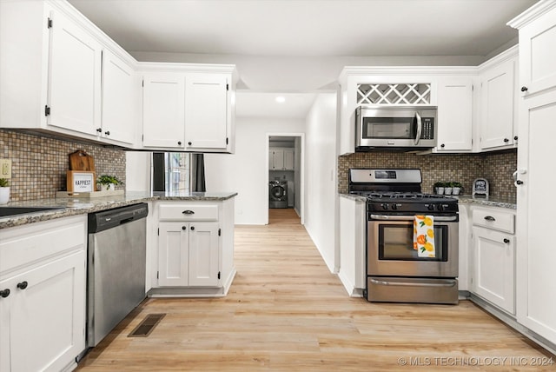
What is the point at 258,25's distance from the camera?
263 centimetres

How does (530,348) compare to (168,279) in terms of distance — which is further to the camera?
(168,279)

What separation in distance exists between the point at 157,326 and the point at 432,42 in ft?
11.5

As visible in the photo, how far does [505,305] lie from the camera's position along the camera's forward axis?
2.14 meters

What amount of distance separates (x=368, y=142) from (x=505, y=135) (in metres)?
1.10

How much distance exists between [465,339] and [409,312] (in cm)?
43

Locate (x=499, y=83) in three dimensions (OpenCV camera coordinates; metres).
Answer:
(1.90, -0.89, 2.55)

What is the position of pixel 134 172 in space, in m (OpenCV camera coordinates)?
(-1.66, -0.16, 3.41)

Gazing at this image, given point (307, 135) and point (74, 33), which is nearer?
point (74, 33)

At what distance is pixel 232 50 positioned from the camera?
3.17m

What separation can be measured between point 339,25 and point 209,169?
4.28 m

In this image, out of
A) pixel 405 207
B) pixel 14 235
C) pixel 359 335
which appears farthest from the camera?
pixel 405 207

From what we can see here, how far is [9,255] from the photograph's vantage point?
45.2 inches

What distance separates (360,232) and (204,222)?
4.43 ft

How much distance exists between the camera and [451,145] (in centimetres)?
286

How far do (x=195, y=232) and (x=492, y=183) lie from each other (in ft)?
9.73

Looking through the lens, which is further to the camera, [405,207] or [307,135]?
[307,135]

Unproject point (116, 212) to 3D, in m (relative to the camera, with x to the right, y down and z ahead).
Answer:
(-1.03, 0.17, 1.89)

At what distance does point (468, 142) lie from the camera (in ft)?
9.34

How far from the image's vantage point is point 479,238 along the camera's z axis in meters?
2.44

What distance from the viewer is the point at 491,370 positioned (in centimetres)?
164

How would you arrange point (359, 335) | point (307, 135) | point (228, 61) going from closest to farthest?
point (359, 335), point (228, 61), point (307, 135)

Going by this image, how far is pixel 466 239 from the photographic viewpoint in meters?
2.54
